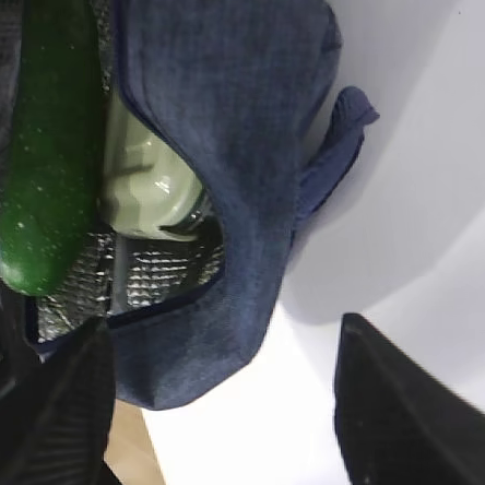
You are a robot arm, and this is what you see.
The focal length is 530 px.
Query: In the left-right direction, how far is the cucumber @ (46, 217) from the fingers?
Result: Should be 7.5 centimetres to the left.
Query: find the forward offset of the cucumber from the fingertips along the gripper's pointing direction
Result: 12.5 centimetres more.
